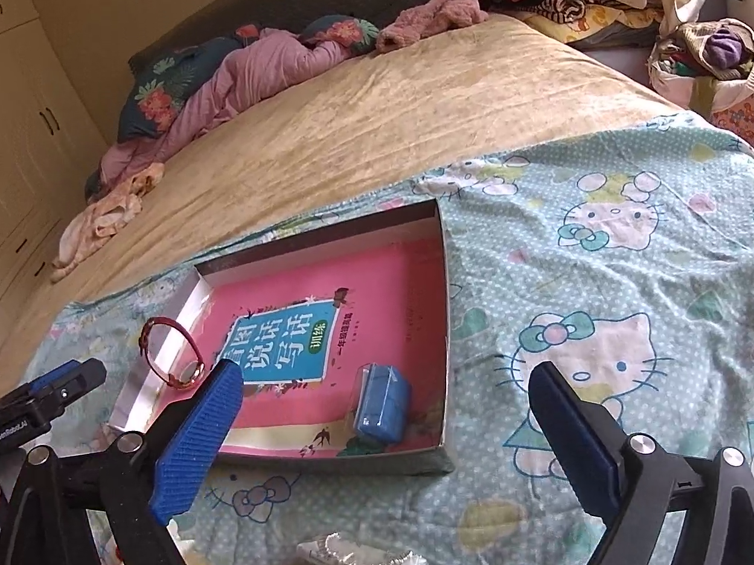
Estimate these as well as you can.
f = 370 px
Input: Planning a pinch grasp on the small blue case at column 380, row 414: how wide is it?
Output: Approx. 1.1in
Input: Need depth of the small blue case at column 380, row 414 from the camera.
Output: Approx. 7.5in
